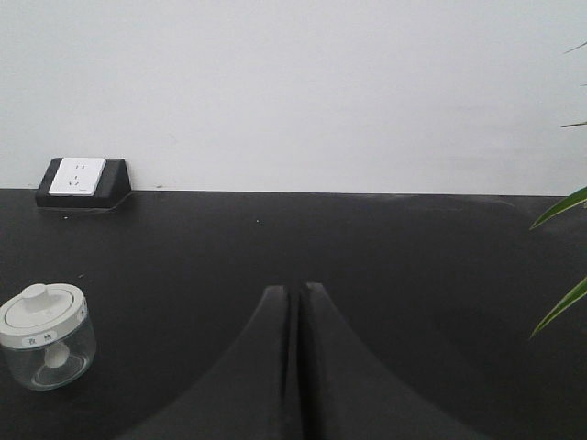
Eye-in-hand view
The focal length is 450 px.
Does pixel 348,176 lie beyond 170 centimetres of the camera? Yes or no?
No
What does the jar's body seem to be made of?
It seems to be made of clear glass or plastic.
Checking: how far is pixel 84,196 from my camera right now?
Approx. 84.1 centimetres
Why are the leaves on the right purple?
They're green, not purple.
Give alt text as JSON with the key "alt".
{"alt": "A dark tabletop against a white wall, with a lidded jar, a power outlet block and some leaves."}
Say the depth of the plain white wall @ 321,92.
Approx. 80.9 centimetres
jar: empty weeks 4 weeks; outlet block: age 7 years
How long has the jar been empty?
4 weeks
In three-dimensional space, how far apart are pixel 499,57 and the plain white wall @ 321,92?
Approx. 30.1 centimetres
